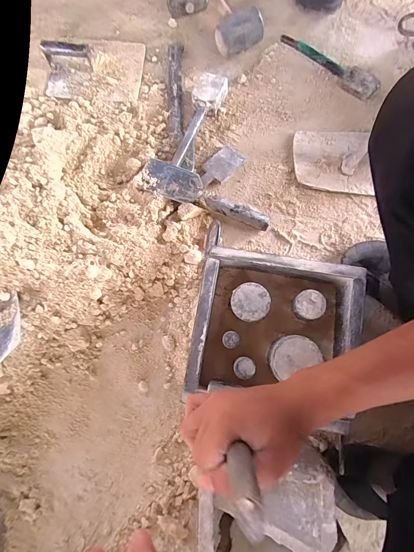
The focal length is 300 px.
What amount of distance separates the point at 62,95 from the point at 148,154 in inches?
9.87

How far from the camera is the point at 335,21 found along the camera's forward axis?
670 millimetres

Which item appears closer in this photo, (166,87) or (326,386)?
(326,386)

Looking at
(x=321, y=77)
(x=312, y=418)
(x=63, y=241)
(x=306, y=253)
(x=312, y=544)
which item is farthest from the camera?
(x=321, y=77)

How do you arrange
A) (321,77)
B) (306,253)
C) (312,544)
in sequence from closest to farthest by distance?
1. (312,544)
2. (306,253)
3. (321,77)

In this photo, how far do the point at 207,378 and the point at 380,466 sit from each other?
298mm

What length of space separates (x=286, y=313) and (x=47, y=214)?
1.487 ft

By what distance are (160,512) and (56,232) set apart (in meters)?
0.515

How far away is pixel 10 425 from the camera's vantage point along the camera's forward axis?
0.542m

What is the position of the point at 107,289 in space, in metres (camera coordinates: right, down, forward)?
(-0.186, 0.024, 0.565)

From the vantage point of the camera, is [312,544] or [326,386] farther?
[312,544]

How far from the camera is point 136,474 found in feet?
1.746

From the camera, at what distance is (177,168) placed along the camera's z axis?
591mm

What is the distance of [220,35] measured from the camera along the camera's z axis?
0.640 metres

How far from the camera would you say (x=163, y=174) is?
58.8 centimetres

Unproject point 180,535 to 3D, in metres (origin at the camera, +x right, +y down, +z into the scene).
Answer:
(-0.043, 0.432, 0.505)

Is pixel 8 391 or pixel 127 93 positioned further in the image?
pixel 127 93

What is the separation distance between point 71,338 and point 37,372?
92 mm

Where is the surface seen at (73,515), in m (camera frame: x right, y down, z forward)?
(-0.229, 0.411, 0.520)

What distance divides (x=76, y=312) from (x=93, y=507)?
338 mm

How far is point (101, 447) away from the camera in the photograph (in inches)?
21.39

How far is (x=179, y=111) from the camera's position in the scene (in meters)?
0.652

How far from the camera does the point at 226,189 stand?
2.045 feet
